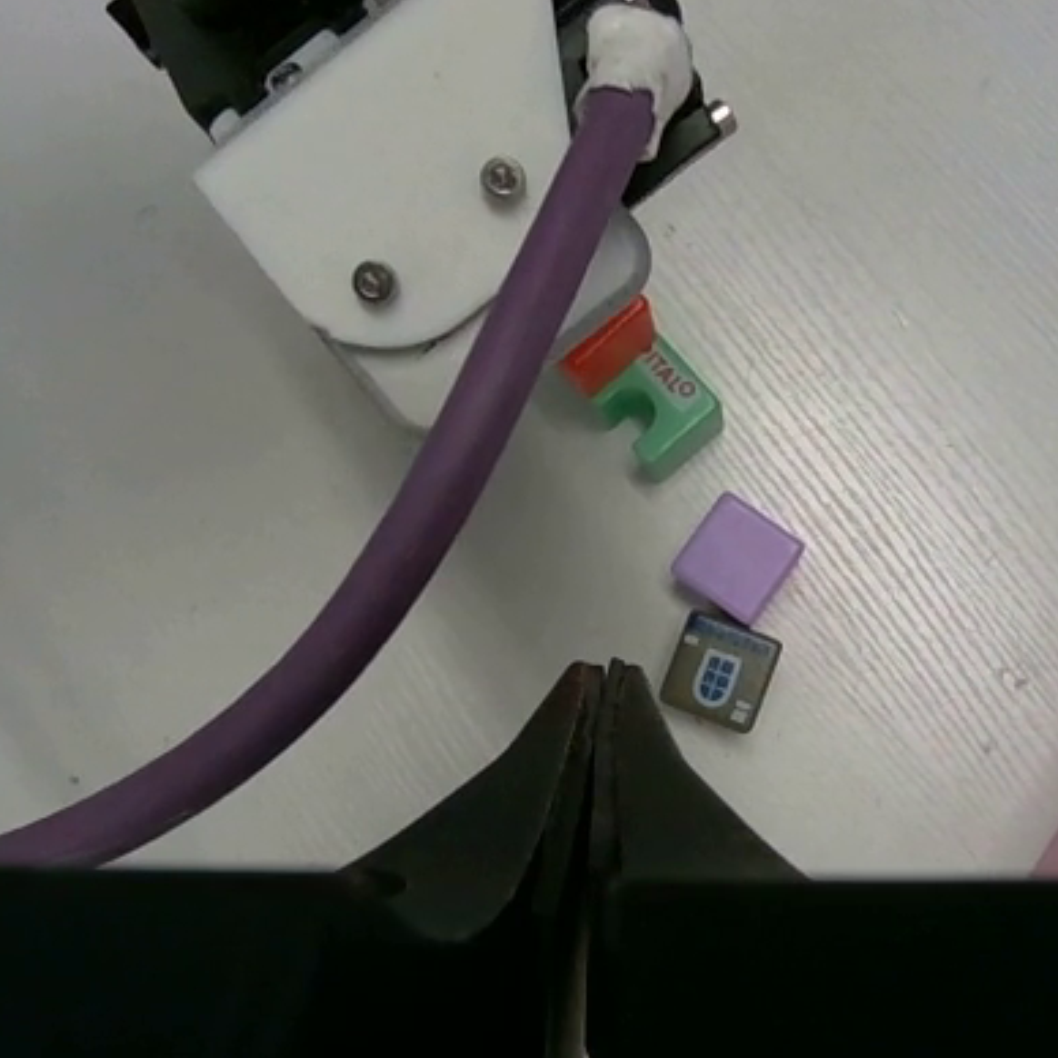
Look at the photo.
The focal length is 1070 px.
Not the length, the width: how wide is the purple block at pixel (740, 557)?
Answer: 2.9 centimetres
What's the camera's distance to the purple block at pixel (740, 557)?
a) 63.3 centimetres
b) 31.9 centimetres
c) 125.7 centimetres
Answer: b
